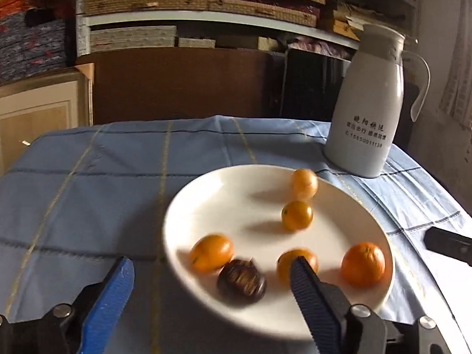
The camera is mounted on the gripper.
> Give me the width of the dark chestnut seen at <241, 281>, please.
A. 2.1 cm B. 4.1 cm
B
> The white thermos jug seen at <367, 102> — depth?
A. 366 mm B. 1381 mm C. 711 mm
A
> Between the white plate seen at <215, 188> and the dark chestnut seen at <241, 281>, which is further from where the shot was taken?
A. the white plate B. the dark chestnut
A
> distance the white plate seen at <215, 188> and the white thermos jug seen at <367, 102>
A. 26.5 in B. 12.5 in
B
